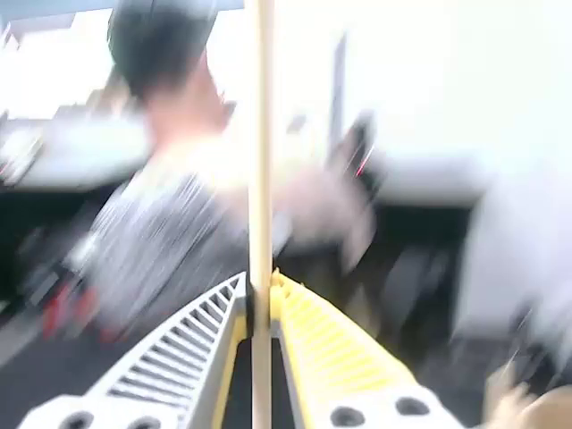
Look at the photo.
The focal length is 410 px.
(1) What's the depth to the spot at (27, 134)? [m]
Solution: 1.49 meters
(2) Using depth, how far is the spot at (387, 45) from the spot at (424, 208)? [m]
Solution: 0.64 meters
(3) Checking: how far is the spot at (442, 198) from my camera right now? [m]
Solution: 1.48 meters
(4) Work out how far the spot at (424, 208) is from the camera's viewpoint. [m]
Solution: 1.50 meters
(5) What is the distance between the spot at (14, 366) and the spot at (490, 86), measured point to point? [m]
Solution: 1.55 meters
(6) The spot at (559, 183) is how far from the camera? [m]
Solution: 1.38 meters
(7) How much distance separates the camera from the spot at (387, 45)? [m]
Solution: 1.55 meters
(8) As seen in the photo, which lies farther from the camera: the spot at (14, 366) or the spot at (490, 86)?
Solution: the spot at (490, 86)
